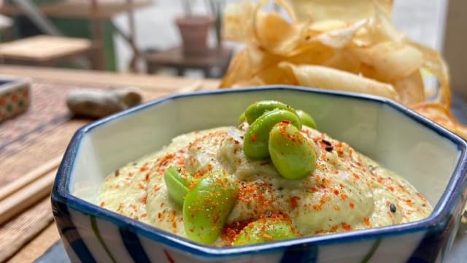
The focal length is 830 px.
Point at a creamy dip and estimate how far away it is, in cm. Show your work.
Position in the image: (265, 190)
Edge pixels: (107, 178), (425, 199)
Size in pixels = sqrt((425 - 107)^2 + (199 - 178)^2) = 319 px
Actual size ≈ 9.5 cm
Depth = focal length * actual size / size in pixels = 830 * 9.5 / 319 = 24.7 cm
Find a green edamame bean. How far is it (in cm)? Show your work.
Position in the image: (209, 207)
Edge pixels: (194, 240), (224, 173)
Size in pixels = sqrt((224 - 194)^2 + (240 - 173)^2) = 73 px
Actual size ≈ 2.0 cm
Depth = focal length * actual size / size in pixels = 830 * 2.0 / 73 = 22.7 cm
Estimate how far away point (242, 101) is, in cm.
31.1
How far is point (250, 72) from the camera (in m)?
0.353
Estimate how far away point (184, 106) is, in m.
0.310
